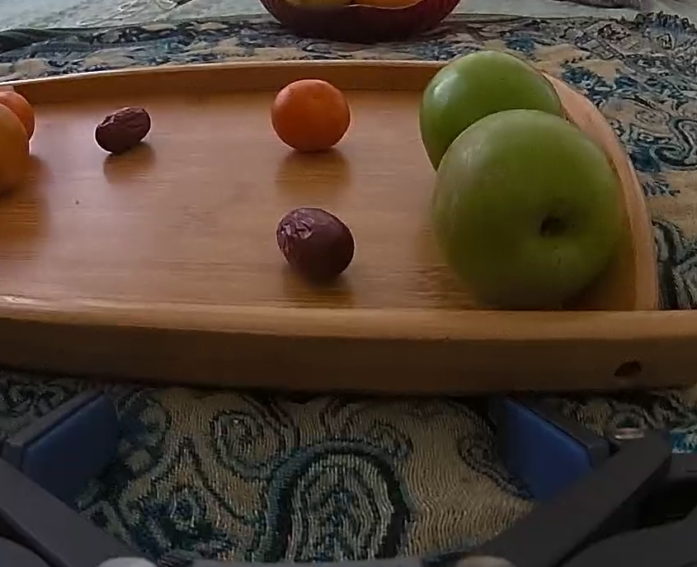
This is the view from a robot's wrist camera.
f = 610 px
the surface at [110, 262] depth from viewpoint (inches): 8.2
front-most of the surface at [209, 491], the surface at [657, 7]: surface at [209, 491]
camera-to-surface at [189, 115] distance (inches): 12.9
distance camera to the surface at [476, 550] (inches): 2.5
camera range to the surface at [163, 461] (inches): 5.6
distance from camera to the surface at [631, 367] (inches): 5.9
